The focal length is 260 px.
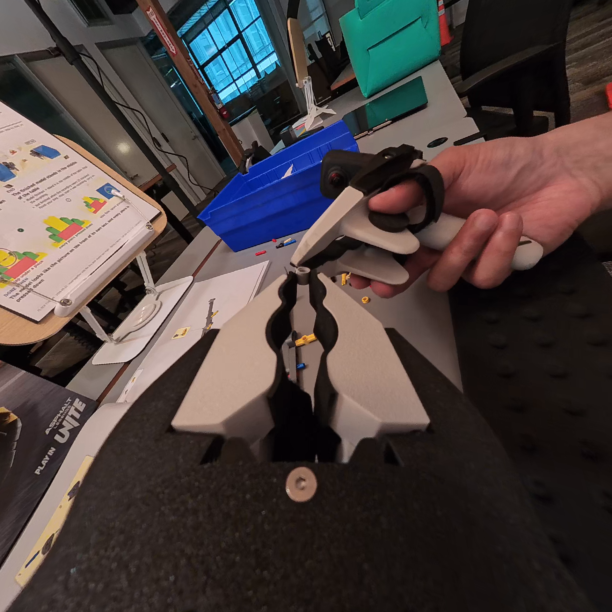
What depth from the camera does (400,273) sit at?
17.7 centimetres

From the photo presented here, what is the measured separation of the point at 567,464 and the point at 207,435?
0.172 m

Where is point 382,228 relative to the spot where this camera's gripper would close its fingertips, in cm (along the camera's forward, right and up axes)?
(0.8, 4.8, 3.4)

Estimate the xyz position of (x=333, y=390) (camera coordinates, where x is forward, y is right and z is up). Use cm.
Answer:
(7.3, 0.8, -2.4)

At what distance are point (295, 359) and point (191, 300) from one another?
0.314m

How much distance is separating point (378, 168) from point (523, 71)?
35.88 inches

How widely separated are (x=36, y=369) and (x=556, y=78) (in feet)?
9.334

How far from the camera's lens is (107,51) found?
12.816ft

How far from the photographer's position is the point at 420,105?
2.129ft

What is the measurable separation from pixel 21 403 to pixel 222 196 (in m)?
0.476

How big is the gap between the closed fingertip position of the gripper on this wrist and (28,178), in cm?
53.5

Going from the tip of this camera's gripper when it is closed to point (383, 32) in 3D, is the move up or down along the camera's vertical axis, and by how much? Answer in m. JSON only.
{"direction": "up", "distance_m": 0.958}

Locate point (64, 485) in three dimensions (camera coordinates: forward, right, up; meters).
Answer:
(0.300, -0.283, -0.211)

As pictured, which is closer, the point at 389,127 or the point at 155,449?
the point at 155,449

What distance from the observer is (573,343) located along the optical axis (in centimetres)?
15.9

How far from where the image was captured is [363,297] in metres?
0.292

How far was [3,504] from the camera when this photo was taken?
0.935ft

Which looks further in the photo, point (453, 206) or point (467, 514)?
point (453, 206)

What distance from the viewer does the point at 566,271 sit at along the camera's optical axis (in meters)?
0.191

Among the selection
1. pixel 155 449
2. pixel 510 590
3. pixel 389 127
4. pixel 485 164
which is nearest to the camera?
pixel 510 590

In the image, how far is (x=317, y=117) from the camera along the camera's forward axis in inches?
51.60

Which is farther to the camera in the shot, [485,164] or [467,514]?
[485,164]

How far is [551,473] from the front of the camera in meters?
0.127

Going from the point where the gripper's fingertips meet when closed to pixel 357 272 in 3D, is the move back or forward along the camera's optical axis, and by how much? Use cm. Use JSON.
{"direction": "forward", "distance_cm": 2.2}

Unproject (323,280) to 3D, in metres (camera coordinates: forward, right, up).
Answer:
(0.126, 0.009, 0.012)

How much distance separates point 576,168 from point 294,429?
268mm

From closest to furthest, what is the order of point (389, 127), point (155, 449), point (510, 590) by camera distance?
point (510, 590), point (155, 449), point (389, 127)
